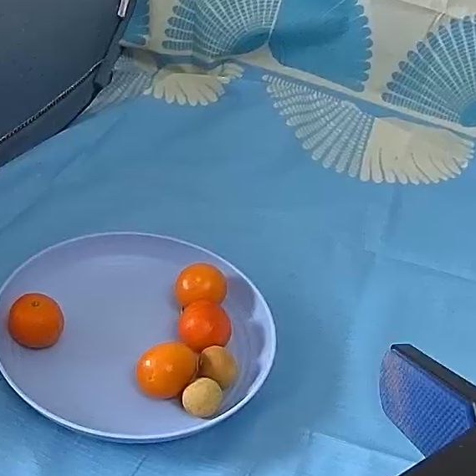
From the camera's viewpoint, would 'go left of the orange fruit seen at <33, 315>' be a good hint for finding the small fruit seen at <206, 326>?
[a] no
[b] yes
Answer:
a
If I drag the small fruit seen at <206, 326> straight away from the orange fruit seen at <33, 315>, which way does it move in the image, left or right?
[a] left
[b] right
Answer:
b
Suppose the right arm holds the plate seen at <112, 285> and the left arm holds the orange fruit seen at <33, 315>, each across its width. Which arm has its fingers closer together, right arm or left arm?
[a] left arm
[b] right arm
Answer:
a
